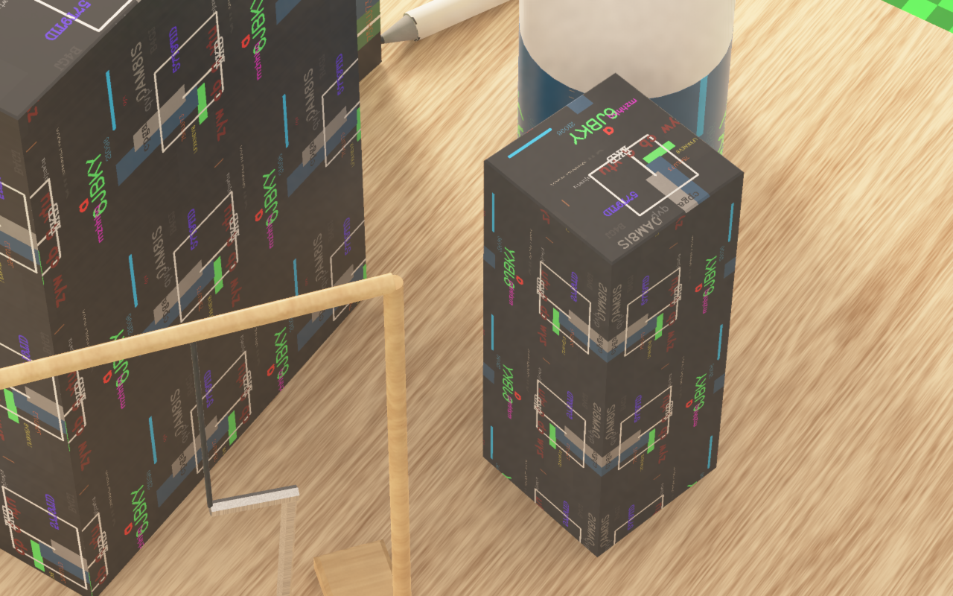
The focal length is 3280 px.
- Which lies at a shorter distance from the camera: the spot at (4, 291) or the spot at (476, 343)?
- Should be the spot at (4, 291).
- How far back from the lens is the spot at (1, 504)?
- 1.34 m, roughly.
- Tell me how far into the scene the spot at (276, 169) sits, measured from the camera.
- It's about 1.32 m away.
